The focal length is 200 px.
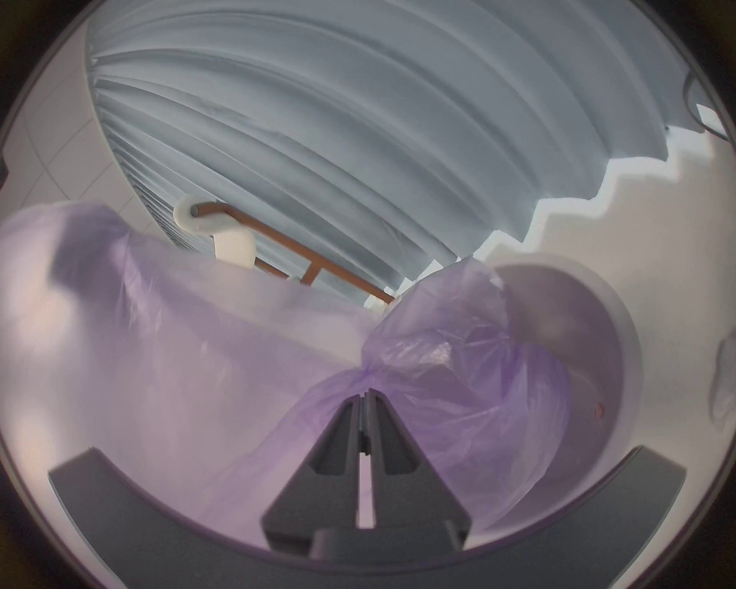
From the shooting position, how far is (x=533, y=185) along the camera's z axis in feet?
1.170

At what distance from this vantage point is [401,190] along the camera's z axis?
0.475 metres

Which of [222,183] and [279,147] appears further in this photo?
[222,183]

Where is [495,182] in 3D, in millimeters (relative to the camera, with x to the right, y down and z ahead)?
(279, -249, 350)

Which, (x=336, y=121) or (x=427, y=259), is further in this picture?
(x=427, y=259)

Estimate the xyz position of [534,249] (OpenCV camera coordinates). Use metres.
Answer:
(0.400, -0.115, 0.382)

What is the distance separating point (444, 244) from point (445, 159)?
0.273m

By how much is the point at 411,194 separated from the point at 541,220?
0.348 metres

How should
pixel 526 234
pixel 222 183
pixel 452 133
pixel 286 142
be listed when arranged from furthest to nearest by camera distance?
pixel 222 183 → pixel 286 142 → pixel 526 234 → pixel 452 133

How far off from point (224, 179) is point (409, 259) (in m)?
0.858

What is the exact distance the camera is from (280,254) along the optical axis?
43.49 inches

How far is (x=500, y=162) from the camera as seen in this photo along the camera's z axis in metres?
0.345

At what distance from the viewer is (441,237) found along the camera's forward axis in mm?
542

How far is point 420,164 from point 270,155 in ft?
1.598

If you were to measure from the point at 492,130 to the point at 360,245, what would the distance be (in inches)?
22.86

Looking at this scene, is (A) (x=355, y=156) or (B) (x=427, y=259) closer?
(A) (x=355, y=156)

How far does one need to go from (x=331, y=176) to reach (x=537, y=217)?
55.5cm

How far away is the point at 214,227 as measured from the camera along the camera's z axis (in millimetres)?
367

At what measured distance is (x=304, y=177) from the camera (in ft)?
1.902

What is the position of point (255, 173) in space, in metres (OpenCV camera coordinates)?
(-0.428, -0.469, 0.620)

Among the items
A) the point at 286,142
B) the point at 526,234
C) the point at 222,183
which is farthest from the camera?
the point at 222,183

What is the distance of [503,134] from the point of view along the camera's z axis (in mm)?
294

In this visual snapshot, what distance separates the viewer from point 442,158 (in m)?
0.328
